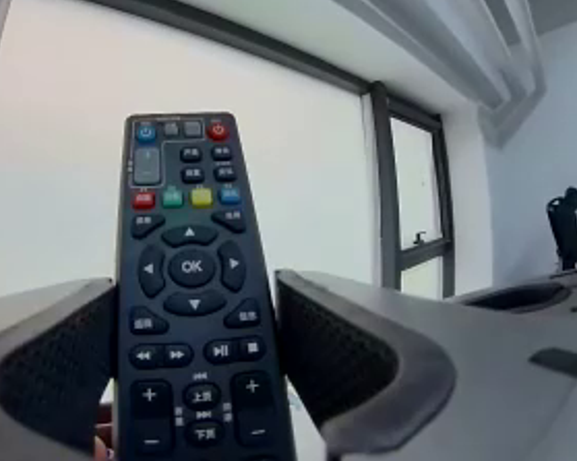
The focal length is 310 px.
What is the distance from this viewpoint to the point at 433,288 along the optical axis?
85.00 inches

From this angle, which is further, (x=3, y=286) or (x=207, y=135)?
(x=3, y=286)

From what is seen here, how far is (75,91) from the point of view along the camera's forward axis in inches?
22.97

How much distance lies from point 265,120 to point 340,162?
44.8cm

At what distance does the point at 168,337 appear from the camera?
10.4 centimetres

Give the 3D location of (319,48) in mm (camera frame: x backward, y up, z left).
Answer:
(-1116, 695, -156)

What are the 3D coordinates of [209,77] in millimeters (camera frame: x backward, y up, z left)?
(-876, 474, 232)

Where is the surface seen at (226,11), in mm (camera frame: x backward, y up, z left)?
(-807, 680, 163)

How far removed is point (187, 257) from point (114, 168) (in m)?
0.708

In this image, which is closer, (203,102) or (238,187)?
(238,187)

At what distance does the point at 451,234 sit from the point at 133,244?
2.416 m

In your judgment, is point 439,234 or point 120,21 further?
point 439,234

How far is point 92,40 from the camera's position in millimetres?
592

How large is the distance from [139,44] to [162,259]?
2.831ft

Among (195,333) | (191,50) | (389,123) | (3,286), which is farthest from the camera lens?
(389,123)

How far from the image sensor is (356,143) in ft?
4.867

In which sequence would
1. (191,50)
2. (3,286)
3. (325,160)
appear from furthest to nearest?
(325,160) > (191,50) > (3,286)

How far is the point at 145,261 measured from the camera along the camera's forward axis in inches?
4.13

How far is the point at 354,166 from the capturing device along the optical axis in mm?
1465

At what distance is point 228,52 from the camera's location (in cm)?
92.5

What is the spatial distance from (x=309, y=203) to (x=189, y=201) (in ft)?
3.685

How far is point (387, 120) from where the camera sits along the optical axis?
5.061ft

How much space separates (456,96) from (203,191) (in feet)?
6.762
